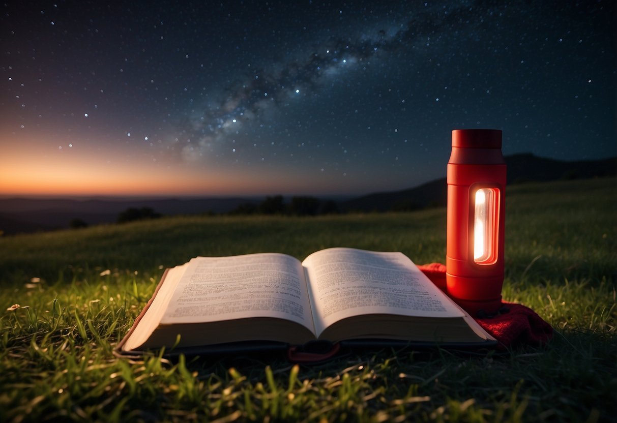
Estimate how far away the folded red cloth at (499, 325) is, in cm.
48.8
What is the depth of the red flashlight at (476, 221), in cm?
52.0
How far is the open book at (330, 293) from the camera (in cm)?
44.5
